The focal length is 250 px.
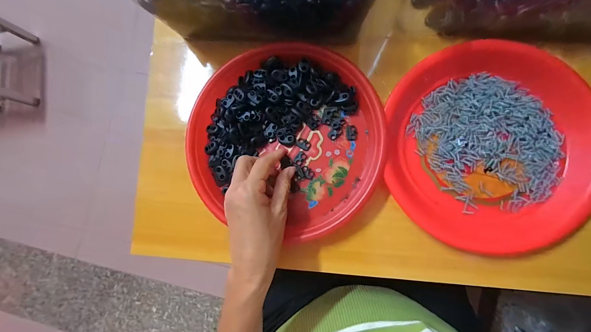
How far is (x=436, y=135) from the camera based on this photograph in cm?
29.9

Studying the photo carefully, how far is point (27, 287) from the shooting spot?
97.1 cm

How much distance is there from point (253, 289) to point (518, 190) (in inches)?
12.30

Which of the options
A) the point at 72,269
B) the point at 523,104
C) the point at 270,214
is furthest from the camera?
the point at 72,269

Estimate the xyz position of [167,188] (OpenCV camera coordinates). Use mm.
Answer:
(-199, 35, 389)

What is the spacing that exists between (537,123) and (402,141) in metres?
0.147

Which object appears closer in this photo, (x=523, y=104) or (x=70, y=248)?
(x=523, y=104)

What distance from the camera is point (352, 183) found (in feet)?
1.014

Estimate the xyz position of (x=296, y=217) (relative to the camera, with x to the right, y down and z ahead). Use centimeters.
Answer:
(0.1, 6.6, 31.8)

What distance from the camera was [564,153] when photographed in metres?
0.280

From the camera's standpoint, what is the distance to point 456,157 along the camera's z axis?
29.3 centimetres

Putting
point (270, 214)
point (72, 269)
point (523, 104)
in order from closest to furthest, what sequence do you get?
point (270, 214) → point (523, 104) → point (72, 269)

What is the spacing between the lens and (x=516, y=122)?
11.30 inches

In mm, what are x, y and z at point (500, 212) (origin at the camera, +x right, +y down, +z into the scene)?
(235, 54, 288)

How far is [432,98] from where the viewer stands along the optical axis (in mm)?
305

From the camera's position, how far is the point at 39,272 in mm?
971

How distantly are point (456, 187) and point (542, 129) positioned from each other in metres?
0.114

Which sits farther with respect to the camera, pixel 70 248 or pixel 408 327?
pixel 70 248

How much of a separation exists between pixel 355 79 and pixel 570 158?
0.253m

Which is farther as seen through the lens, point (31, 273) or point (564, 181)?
point (31, 273)

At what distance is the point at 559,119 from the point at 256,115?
0.349m

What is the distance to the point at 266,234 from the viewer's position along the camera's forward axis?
0.246 m

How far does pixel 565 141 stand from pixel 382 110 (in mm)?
206
